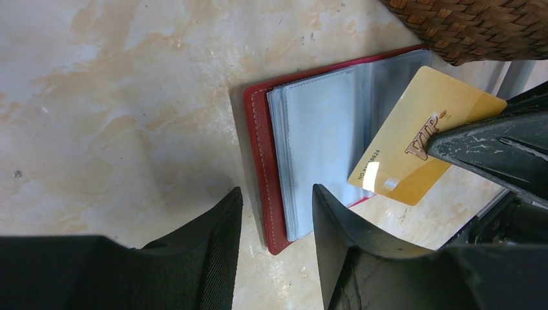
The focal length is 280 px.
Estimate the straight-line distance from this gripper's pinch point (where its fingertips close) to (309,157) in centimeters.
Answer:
2.8

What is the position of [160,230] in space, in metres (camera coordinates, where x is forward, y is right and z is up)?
(0.134, -0.057, -0.036)

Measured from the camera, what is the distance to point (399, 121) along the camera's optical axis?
16.5 cm

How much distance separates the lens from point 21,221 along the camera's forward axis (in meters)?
0.103

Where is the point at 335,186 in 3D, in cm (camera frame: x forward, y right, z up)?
(18.1, 3.7, -2.0)

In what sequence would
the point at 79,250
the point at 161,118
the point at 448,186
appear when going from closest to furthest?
the point at 79,250 → the point at 161,118 → the point at 448,186

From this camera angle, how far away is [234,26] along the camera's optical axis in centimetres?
12.8

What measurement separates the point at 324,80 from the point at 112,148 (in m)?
0.107

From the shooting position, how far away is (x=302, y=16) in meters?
0.146

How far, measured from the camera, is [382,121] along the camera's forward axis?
0.190 meters

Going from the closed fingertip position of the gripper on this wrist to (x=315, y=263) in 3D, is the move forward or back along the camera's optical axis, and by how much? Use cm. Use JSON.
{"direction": "forward", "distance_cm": 5.8}

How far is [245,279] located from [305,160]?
0.084m

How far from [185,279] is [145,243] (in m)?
0.091

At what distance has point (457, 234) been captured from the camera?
1.154 feet

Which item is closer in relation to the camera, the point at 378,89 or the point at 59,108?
the point at 59,108

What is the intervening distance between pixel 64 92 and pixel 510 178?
22.9cm

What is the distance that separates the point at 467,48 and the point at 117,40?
21.0 cm

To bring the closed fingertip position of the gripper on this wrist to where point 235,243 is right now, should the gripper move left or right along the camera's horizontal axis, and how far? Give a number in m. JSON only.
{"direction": "left", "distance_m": 0.018}

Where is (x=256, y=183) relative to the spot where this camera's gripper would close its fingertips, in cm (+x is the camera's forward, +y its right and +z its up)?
(0.9, -1.2, 0.3)

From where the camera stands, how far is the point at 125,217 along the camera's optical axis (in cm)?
12.4

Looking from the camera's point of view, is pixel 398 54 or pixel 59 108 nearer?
pixel 59 108

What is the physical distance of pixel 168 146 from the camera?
126 mm

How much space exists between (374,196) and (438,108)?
92 mm

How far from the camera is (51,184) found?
0.346ft

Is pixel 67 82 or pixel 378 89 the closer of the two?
pixel 67 82

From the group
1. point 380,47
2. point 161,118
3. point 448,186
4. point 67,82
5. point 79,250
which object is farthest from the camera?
point 448,186

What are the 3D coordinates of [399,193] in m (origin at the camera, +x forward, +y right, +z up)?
(0.192, 0.084, -0.026)
